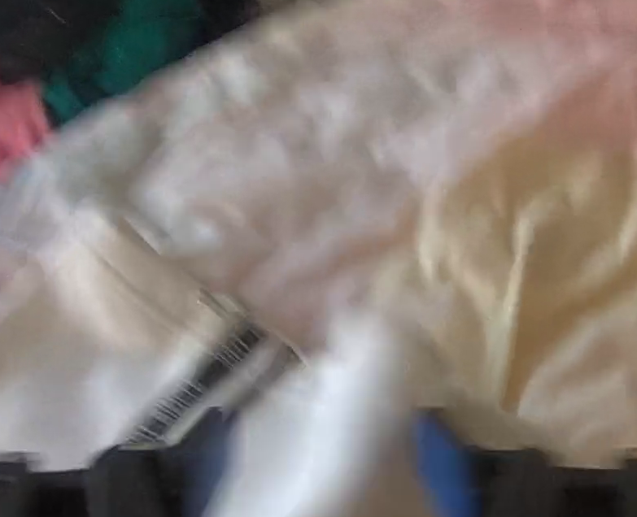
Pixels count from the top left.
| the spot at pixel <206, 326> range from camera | 25.7 cm |
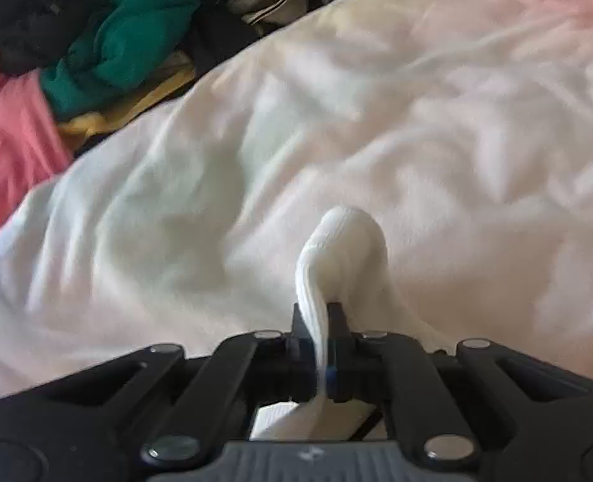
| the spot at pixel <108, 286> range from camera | 20.4 cm |
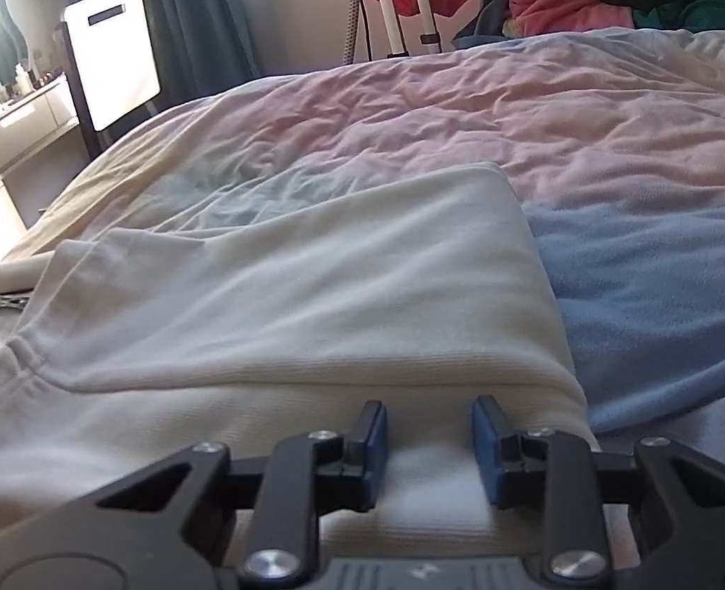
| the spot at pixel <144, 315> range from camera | 23.4 cm |
